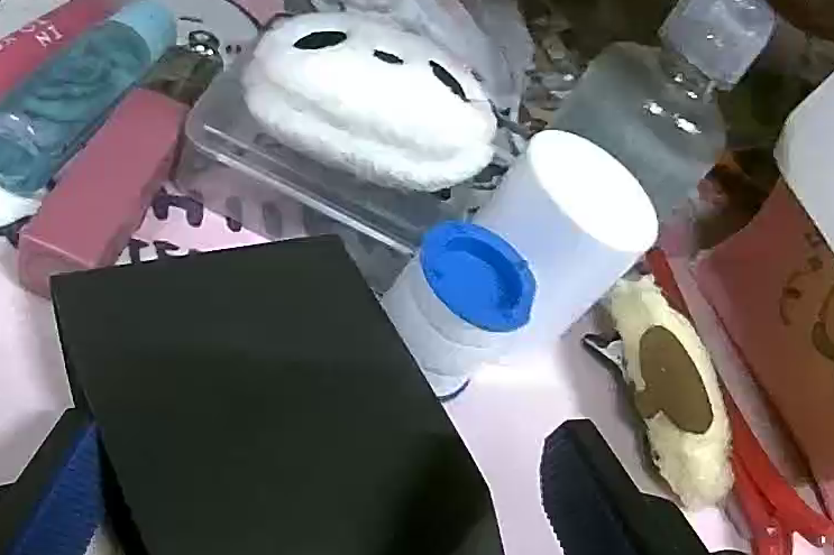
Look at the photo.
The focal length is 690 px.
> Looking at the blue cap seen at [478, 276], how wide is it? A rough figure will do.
The breadth of the blue cap seen at [478, 276] is about 29 mm.
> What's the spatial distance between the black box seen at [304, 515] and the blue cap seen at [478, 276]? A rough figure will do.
The direct distance between the black box seen at [304, 515] and the blue cap seen at [478, 276] works out to 65 mm.
